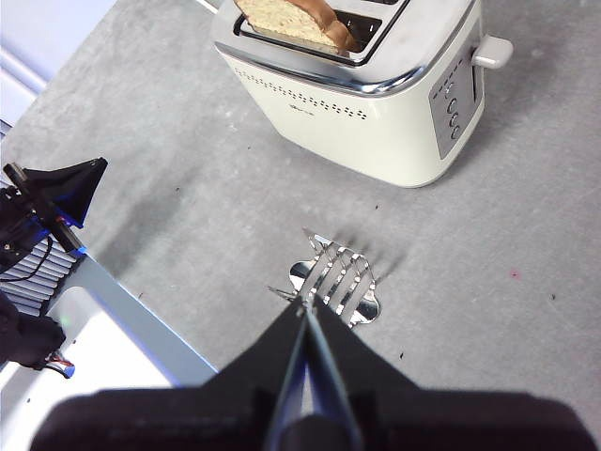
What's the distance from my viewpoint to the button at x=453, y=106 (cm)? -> 37.8
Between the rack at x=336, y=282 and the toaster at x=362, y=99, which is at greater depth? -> rack
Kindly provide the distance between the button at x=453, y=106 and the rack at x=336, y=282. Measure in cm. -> 21.3
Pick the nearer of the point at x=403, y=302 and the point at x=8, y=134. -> point at x=403, y=302
